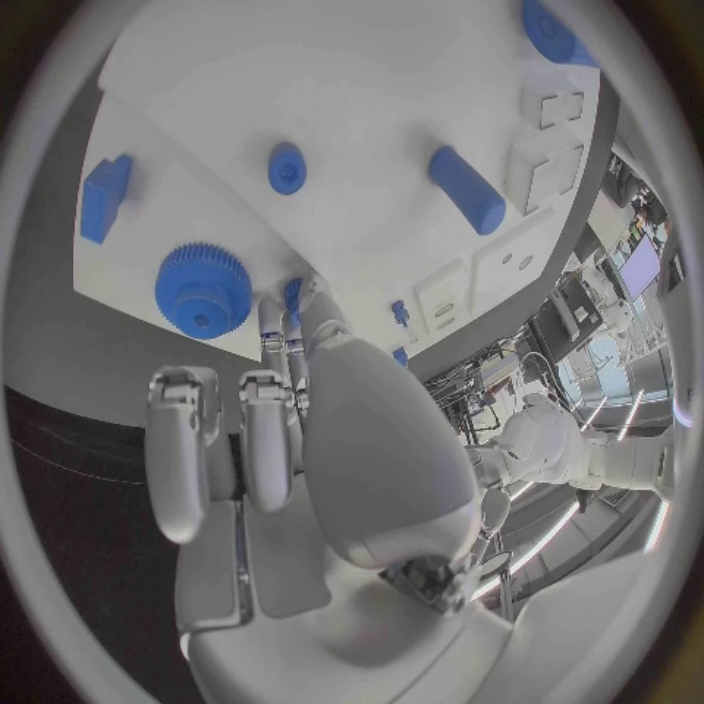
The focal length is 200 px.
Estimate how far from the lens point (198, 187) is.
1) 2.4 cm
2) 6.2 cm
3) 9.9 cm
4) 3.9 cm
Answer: 2
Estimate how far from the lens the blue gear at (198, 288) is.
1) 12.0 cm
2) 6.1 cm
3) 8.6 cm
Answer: 3
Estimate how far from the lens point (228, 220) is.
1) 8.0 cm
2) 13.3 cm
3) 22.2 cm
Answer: 1
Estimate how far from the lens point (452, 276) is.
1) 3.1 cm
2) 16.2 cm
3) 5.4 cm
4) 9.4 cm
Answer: 2
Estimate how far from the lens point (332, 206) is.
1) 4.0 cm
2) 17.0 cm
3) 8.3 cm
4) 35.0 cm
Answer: 3
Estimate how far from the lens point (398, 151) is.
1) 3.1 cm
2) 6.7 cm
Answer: 2
